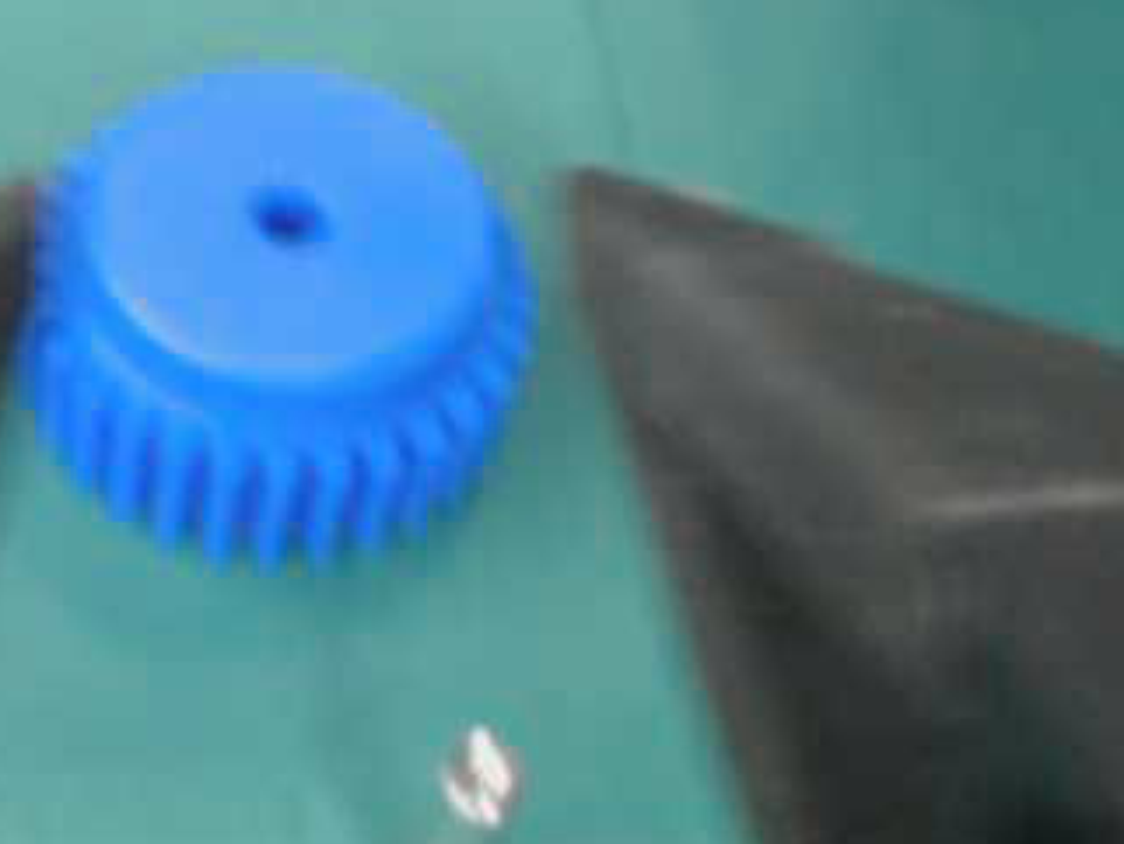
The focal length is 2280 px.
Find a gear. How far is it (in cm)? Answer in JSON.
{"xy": [278, 358], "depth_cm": 36.4}
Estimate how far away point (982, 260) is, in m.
0.461
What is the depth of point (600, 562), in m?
0.394
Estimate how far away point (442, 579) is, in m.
0.388
